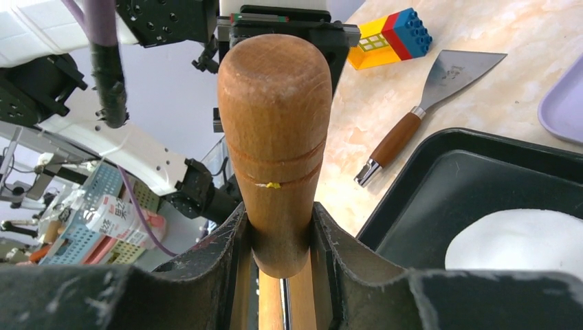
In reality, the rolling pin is 3 cm wide.
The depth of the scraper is 38 cm.
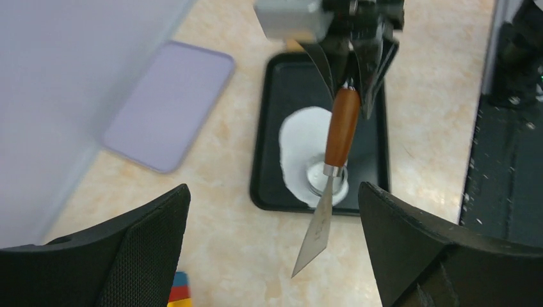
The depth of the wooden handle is 26 cm.
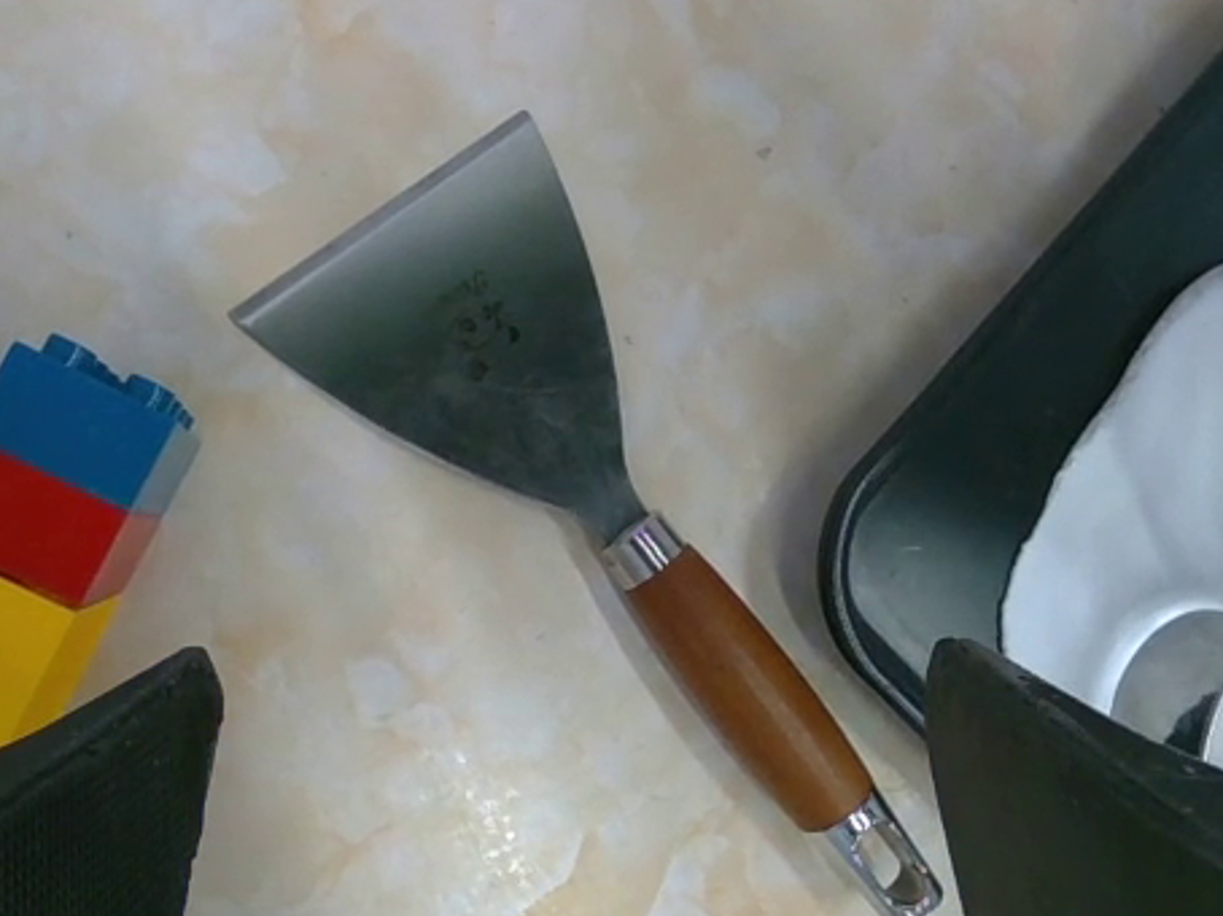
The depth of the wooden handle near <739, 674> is 28 cm.
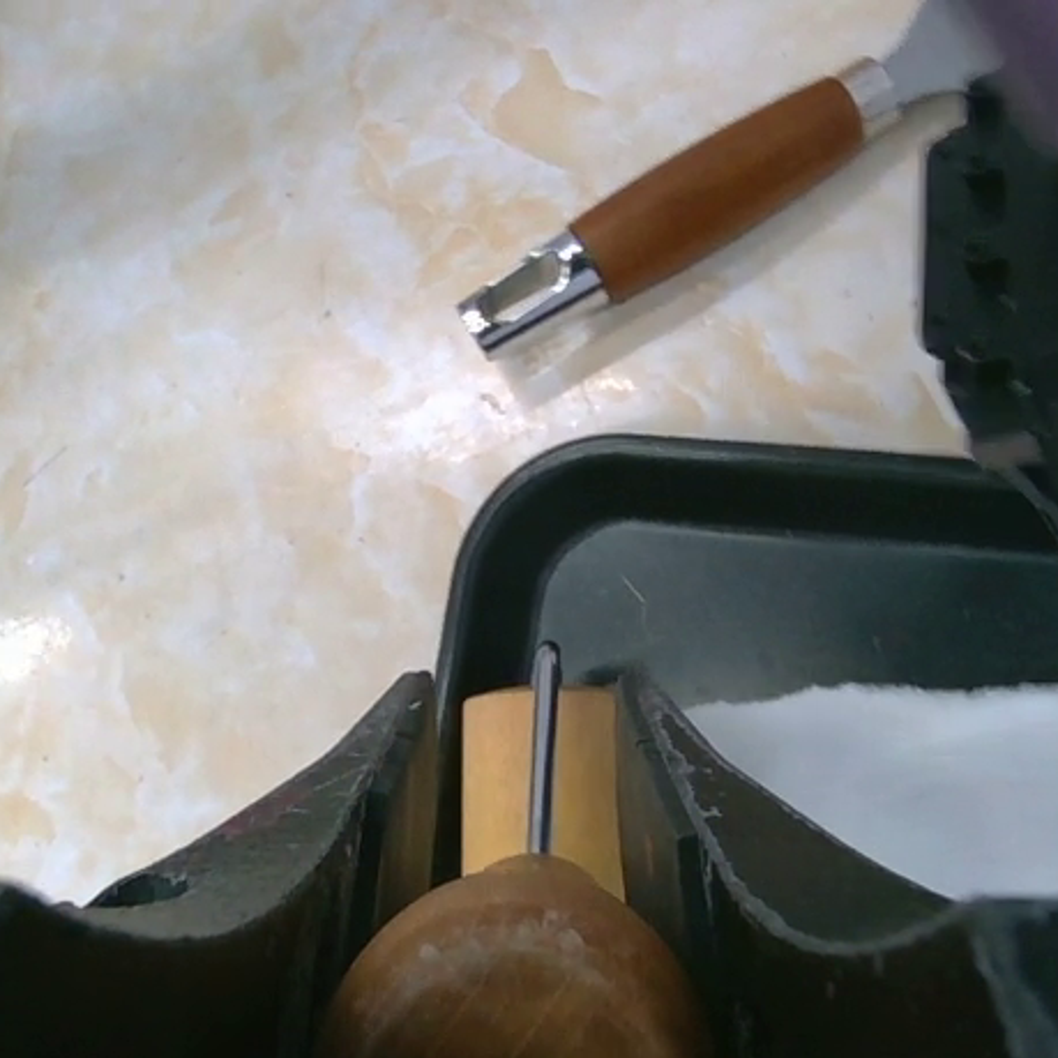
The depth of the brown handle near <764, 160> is 25 cm.
